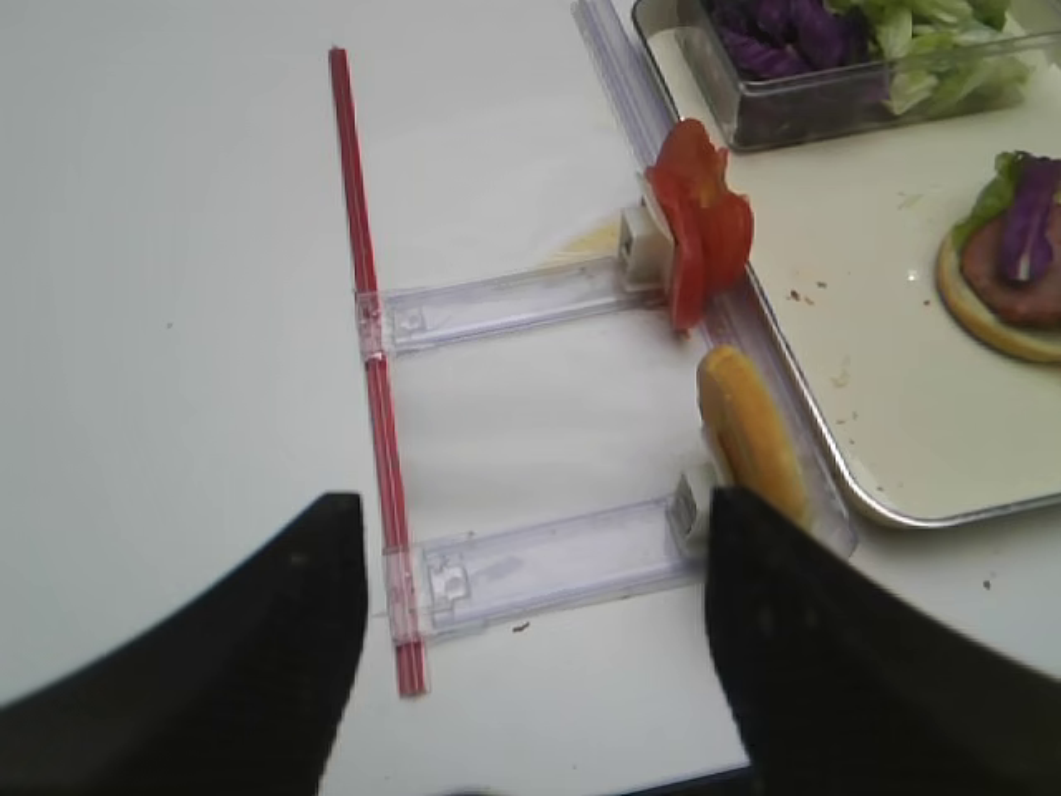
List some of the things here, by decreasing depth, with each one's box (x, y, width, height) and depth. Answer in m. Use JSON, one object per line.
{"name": "green lettuce", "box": [826, 0, 204, 116], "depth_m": 0.469}
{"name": "purple cabbage", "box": [791, 0, 59, 70], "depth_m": 0.466}
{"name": "purple cabbage", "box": [719, 28, 93, 52], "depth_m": 0.466}
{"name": "clear plastic container", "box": [633, 0, 428, 151], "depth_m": 0.436}
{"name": "green lettuce", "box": [952, 151, 74, 101], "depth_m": 0.389}
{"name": "white plastic block", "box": [618, 206, 53, 84], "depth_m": 0.382}
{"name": "open-faced burger", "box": [937, 153, 124, 210], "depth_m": 0.374}
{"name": "red tomato slice", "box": [647, 119, 107, 213], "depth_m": 0.369}
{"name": "yellow bread bun", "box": [937, 234, 124, 129], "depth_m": 0.369}
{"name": "purple cabbage", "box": [998, 158, 63, 126], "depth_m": 0.362}
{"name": "metal tray", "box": [632, 0, 429, 529], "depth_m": 0.361}
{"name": "red strip", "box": [328, 48, 100, 648], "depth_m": 0.317}
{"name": "yellow bread bun", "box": [698, 345, 113, 182], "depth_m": 0.272}

